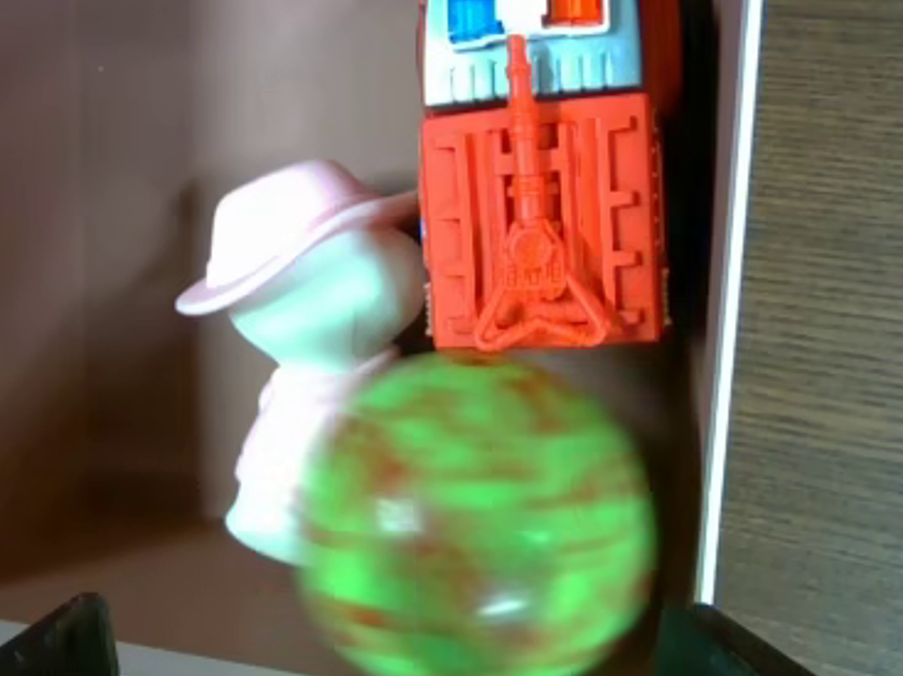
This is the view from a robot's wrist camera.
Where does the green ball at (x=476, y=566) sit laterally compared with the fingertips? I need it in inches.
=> 0.5 in right.
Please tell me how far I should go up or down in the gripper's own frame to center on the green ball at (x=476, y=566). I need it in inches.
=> 1.0 in down.
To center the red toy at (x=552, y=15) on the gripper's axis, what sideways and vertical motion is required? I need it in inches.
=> 1.0 in right, 2.6 in up.
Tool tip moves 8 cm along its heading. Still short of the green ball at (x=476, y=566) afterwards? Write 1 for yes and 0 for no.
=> 0
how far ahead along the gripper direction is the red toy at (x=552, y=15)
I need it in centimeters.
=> ~8.5 cm.
